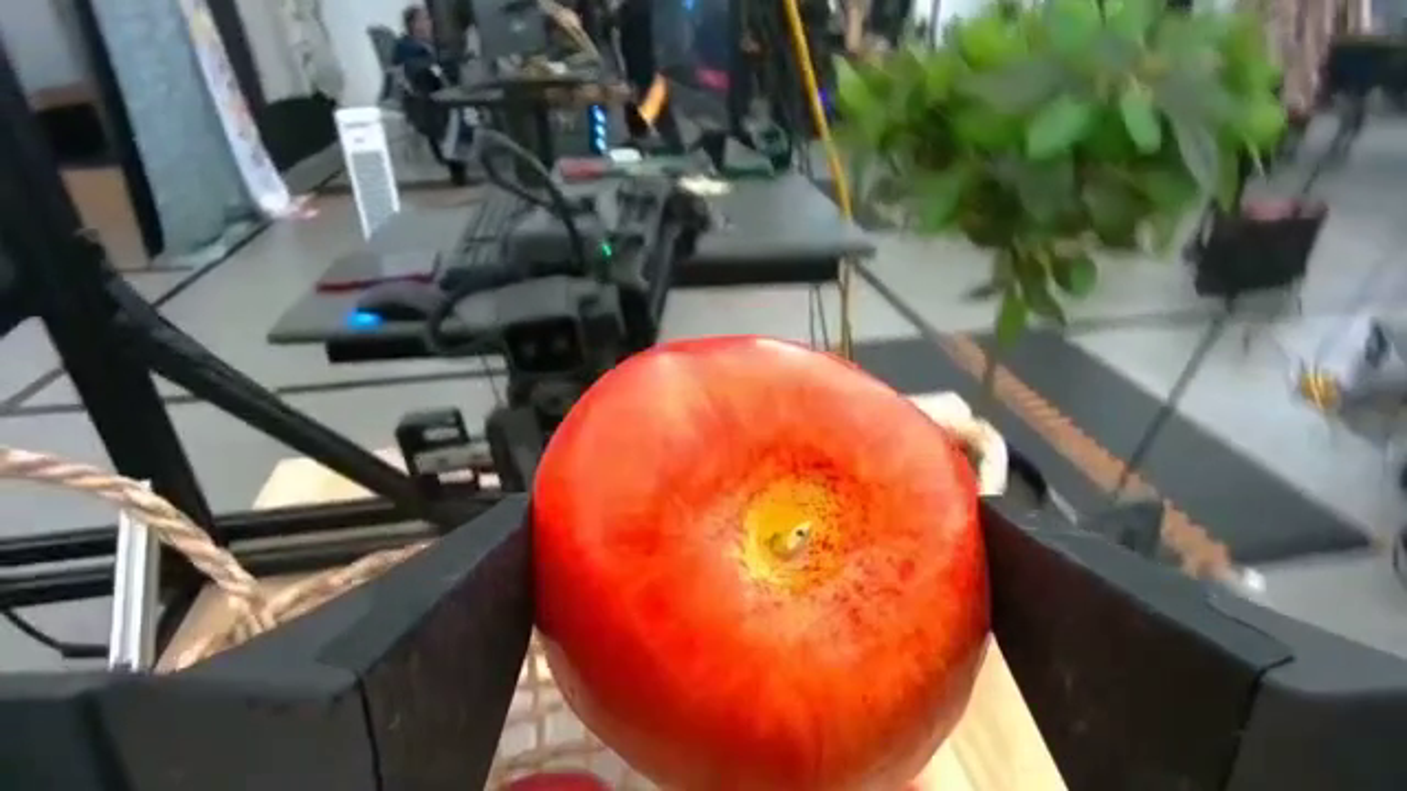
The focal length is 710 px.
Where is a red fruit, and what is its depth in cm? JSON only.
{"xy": [759, 535], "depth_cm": 9.4}
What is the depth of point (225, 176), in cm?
372.2
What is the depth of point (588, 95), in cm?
352.2
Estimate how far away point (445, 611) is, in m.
0.072
